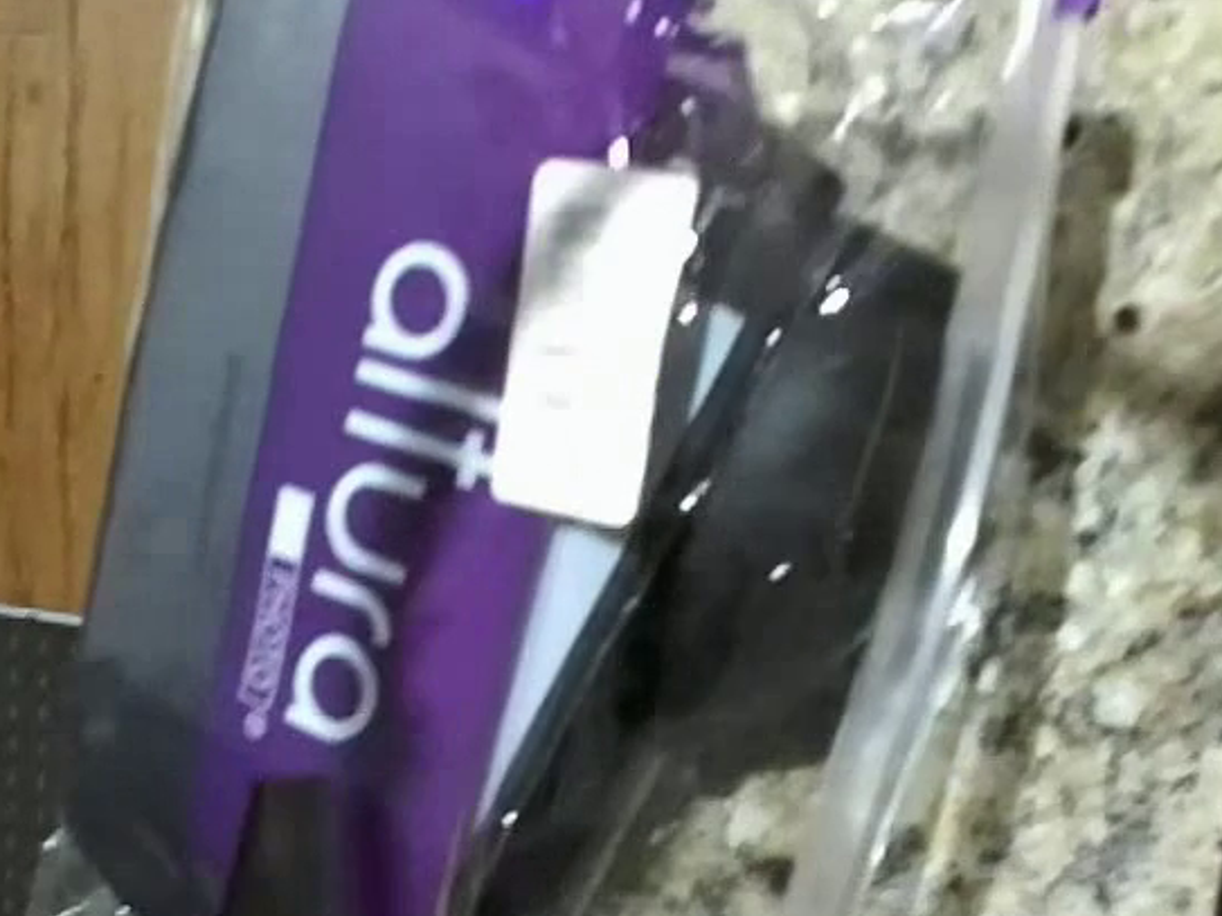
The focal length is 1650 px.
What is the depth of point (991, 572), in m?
0.300
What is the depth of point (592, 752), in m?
0.277
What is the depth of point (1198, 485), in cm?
28.9
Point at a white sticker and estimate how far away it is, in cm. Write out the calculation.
Position in the image: (611, 214)
Edge pixels: (569, 516), (619, 166)
Apparent size = √((619 − 569)² + (516 − 166)²) = 354 px
Actual size ≈ 5.1 cm
Depth = focal length × actual size / apparent size = 1650 × 5.1 / 354 = 23.8 cm
